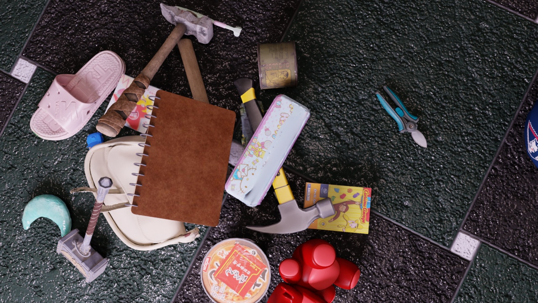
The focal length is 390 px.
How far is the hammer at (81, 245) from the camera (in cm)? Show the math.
Edge pixels: (111, 180), (63, 255)
Physical span across the line of sight ≈ 15.9 cm
Span in pixels = √((111 − 63)² + (255 − 180)²) = 89 px
Distance from the camera = focal length × physical span / span in pixels = 390 × 15.9 / 89 = 69.7 cm
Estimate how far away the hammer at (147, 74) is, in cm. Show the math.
Edge pixels: (181, 9), (112, 137)
Physical span across the line of sight ≈ 27.8 cm
Span in pixels = √((181 − 112)² + (137 − 9)²) = 145 px
Distance from the camera = focal length × physical span / span in pixels = 390 × 27.8 / 145 = 74.8 cm
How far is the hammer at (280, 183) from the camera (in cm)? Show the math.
Edge pixels: (236, 79), (326, 217)
Physical span across the line of sight ≈ 32.2 cm
Span in pixels = √((326 − 236)² + (217 − 79)²) = 165 px
Distance from the camera = focal length × physical span / span in pixels = 390 × 32.2 / 165 = 76.1 cm
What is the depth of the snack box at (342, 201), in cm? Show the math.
Edge pixels: (303, 205), (369, 211)
Physical span across the line of sight ≈ 13.2 cm
Span in pixels = √((369 − 303)² + (211 − 205)²) = 66 px
Distance from the camera = focal length × physical span / span in pixels = 390 × 13.2 / 66 = 78.0 cm
